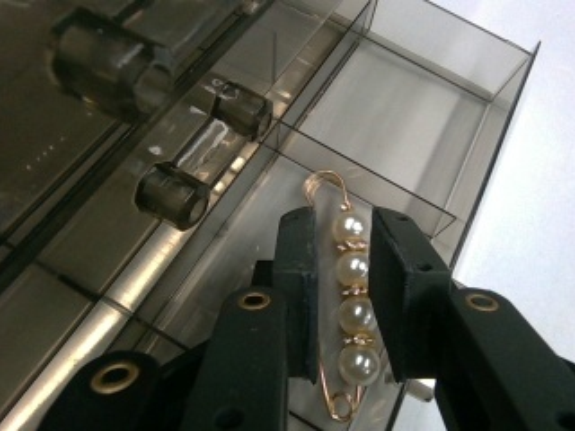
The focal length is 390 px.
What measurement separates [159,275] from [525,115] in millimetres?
160

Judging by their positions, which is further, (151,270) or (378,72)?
(378,72)

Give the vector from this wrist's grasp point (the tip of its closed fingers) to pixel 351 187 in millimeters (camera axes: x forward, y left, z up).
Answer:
(28, -7, 18)

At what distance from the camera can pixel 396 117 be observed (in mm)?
157

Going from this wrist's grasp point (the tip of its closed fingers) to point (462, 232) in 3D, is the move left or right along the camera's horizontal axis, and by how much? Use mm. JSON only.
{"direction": "right", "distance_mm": 46}

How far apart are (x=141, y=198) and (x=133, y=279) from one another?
0.163ft

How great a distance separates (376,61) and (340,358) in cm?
12.8

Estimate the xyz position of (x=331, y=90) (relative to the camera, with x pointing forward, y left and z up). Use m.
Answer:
(0.160, -0.018, 0.052)

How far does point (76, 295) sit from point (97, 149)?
0.031m

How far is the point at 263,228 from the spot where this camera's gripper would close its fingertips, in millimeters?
31

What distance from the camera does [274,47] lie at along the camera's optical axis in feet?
0.325

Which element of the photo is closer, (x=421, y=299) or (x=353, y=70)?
(x=421, y=299)

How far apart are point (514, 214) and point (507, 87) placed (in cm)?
6.0

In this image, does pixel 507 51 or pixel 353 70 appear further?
pixel 353 70

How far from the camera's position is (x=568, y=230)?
0.461 feet

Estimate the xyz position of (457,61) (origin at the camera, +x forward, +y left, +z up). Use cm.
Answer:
(15.8, -7.1, 6.4)

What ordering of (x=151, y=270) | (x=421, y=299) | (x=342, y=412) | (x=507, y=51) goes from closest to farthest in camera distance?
(x=421, y=299) → (x=342, y=412) → (x=151, y=270) → (x=507, y=51)

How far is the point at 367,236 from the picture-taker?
0.399 feet

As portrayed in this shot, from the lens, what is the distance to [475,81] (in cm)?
16.3

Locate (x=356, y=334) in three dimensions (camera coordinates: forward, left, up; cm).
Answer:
(9.6, -1.7, -3.0)

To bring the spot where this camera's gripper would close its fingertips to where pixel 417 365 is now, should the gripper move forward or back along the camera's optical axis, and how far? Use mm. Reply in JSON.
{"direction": "back", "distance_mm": 43}

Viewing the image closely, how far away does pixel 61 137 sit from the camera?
0.054 metres

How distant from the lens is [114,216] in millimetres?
74

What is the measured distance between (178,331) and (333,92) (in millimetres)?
108

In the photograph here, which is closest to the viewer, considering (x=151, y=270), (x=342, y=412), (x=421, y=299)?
(x=421, y=299)

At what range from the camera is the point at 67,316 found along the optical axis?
0.076 meters

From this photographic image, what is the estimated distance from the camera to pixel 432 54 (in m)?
0.163
